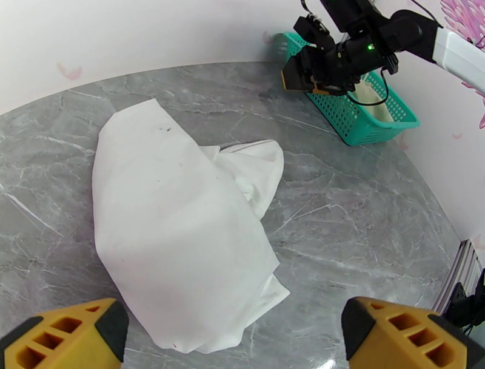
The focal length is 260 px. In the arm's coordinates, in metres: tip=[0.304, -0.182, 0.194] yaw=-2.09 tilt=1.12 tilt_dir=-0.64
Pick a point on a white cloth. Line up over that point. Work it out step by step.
White cloth: pixel (184, 249)
Where the gripper would land: (196, 333)
Gap right in the picture: about -0.018 m
Gap up in the picture: about 0.076 m
Picture right, in the arm's axes = (cos(yaw), sin(yaw)) = (cos(-2.09), sin(-2.09)) = (-0.496, -0.868)
Picture up, in the arm's axes = (-sin(yaw), cos(yaw)) = (0.868, -0.496)
Move = gap right * picture right + gap up * picture up = -0.018 * (-0.496, -0.868) + 0.076 * (0.868, -0.496) = (0.075, -0.022) m
New position = tip + move = (0.304, -0.182) + (0.075, -0.022) = (0.379, -0.204) m
Length of the move = sqrt(0.075^2 + (-0.022)^2) = 0.078 m
Lined up before the move (within 0.02 m)? 0.078 >= 0.02, so no
